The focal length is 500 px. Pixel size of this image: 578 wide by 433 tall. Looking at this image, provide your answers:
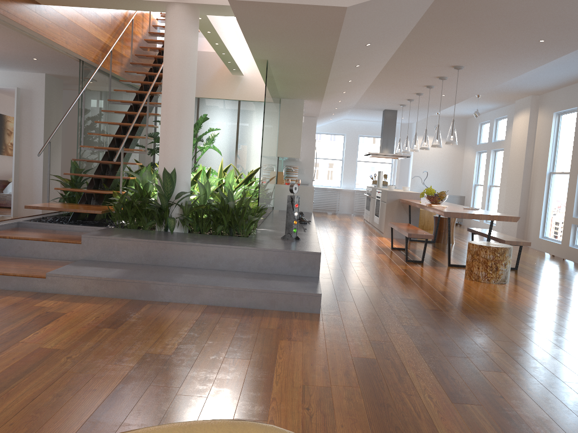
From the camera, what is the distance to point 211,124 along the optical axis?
921 cm

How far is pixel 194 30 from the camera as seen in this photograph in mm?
4884

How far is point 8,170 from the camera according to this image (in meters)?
8.11

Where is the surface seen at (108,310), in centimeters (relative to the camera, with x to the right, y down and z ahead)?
(-125, 65, 346)

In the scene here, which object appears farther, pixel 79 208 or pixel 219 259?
pixel 79 208

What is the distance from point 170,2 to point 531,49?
3.79 metres

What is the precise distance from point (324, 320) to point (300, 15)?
7.71 ft

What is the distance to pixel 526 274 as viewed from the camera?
6.10m

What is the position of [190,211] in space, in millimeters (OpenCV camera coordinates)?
(-967, -53, 4914)

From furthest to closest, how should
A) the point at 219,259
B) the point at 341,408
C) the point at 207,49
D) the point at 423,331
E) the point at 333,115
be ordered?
the point at 333,115 → the point at 207,49 → the point at 219,259 → the point at 423,331 → the point at 341,408

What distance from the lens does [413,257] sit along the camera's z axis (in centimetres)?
681

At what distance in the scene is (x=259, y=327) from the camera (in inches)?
131

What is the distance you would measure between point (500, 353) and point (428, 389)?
0.87 m

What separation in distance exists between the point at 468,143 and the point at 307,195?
6.06 metres

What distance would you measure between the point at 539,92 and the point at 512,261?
346cm

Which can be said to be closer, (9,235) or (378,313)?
(378,313)

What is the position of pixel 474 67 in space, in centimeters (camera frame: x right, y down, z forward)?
(237, -190, 639)

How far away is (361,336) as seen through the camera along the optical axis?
3.30 meters

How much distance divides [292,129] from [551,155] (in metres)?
4.40

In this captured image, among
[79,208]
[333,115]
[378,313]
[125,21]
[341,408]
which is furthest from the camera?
[333,115]

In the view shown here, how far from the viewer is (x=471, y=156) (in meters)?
12.4

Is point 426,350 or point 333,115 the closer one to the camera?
point 426,350

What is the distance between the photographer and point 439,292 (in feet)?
15.6
